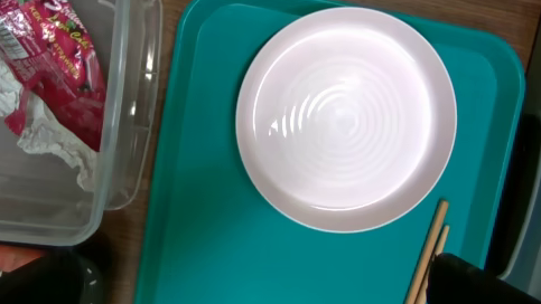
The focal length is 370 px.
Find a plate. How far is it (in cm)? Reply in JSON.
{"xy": [346, 111], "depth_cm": 31.6}
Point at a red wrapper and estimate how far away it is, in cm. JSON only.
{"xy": [33, 24], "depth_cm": 27.0}
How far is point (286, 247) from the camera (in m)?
0.328
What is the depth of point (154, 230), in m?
0.314
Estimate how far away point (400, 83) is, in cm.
31.5
